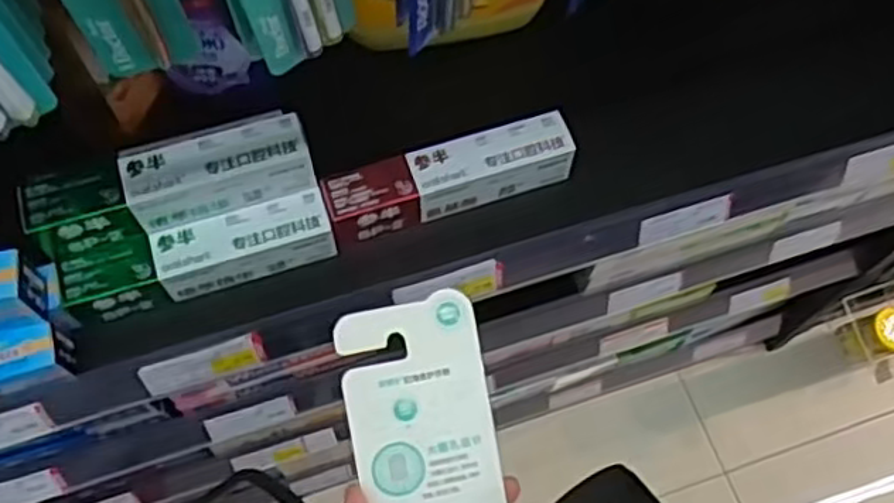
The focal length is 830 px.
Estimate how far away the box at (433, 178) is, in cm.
74.4
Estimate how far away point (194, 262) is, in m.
0.68
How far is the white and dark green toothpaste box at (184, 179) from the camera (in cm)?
67.8
